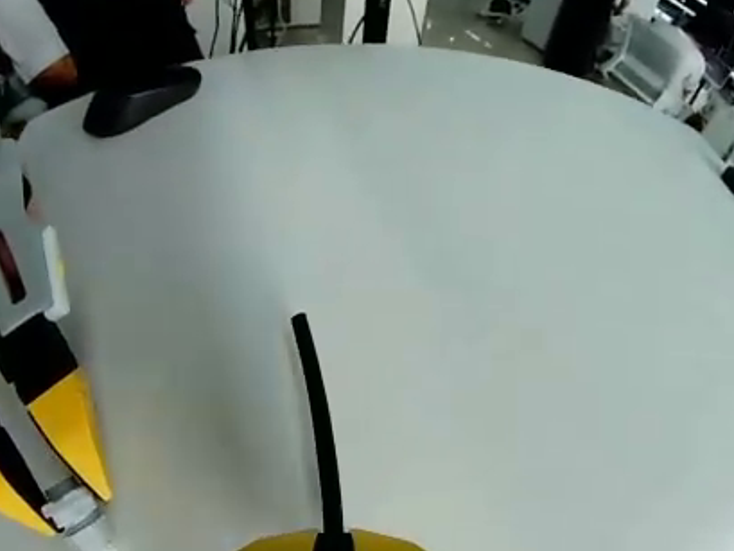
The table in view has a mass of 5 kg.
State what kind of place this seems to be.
An indoor office or lab workspace
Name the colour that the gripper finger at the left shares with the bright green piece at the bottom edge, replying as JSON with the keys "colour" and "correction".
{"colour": "yellow", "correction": "The piece at the bottom edge is yellow, not bright green."}
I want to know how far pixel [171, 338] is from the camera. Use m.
0.145 m
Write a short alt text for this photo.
Robot grippers over a mostly empty table
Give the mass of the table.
The table has a mass of 5 kg.
